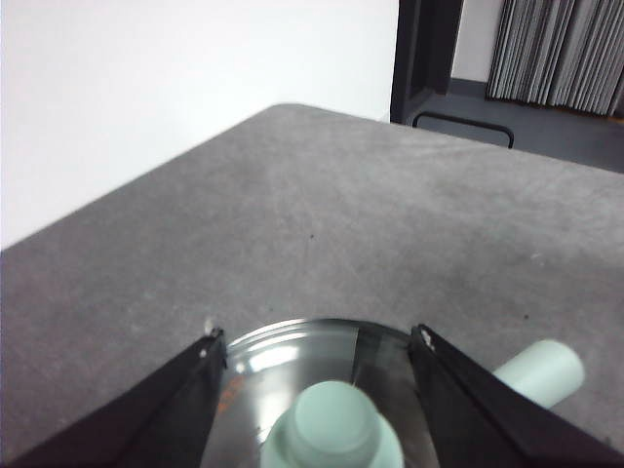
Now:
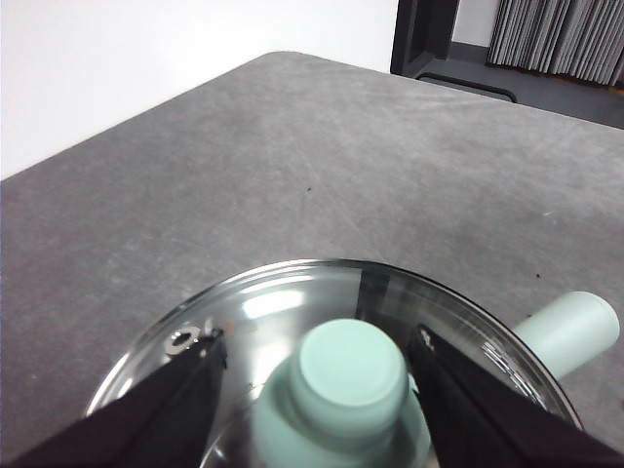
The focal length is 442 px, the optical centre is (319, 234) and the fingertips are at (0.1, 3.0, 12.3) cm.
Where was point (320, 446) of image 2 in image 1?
out of view
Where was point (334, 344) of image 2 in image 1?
[322, 404]
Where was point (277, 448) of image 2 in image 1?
out of view
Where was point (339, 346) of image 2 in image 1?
[327, 405]
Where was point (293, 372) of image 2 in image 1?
[290, 426]
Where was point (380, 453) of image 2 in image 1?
out of view
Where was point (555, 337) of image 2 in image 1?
[525, 383]
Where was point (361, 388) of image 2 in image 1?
[342, 439]
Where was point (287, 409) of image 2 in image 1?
[286, 452]
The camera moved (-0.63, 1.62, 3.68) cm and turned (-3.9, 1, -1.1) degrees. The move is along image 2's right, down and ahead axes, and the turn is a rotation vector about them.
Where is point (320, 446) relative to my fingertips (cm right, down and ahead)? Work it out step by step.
In image 1: out of view, so can't triangulate
Depth: about 11.0 cm
Right of the camera = (x - centre x) * depth / focal length = (320 - 319) * 11.0 / 442 = 0.0 cm
Down from the camera = (y - centre y) * depth / focal length = (446 - 234) * 11.0 / 442 = 5.3 cm
Offset = (right, down, depth) - fingertips = (0.0, 5.3, 11.0) - (0.1, 3.0, 12.3) = (-0.1, 2.3, -1.3) cm
Between the fingers? maybe
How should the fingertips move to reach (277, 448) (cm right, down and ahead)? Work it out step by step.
In image 1: out of view, so can't triangulate
Depth: about 11.4 cm
Right of the camera = (x - centre x) * depth / focal length = (277 - 319) * 11.4 / 442 = -1.1 cm
Down from the camera = (y - centre y) * depth / focal length = (448 - 234) * 11.4 / 442 = 5.5 cm
Offset = (right, down, depth) - fingertips = (-1.1, 5.5, 11.4) - (0.1, 3.0, 12.3) = (-1.2, 2.5, -0.9) cm
Between the fingers? no
